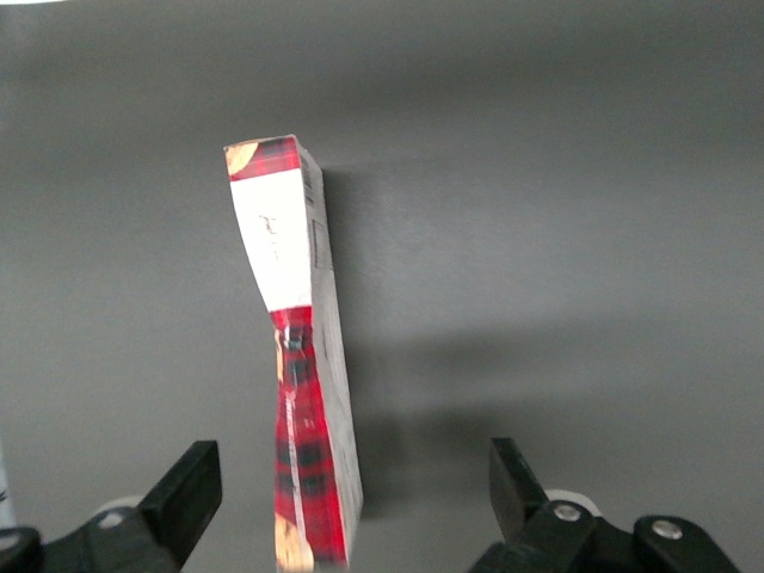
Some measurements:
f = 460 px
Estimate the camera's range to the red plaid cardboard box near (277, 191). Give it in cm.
Looks like 23.1 cm.
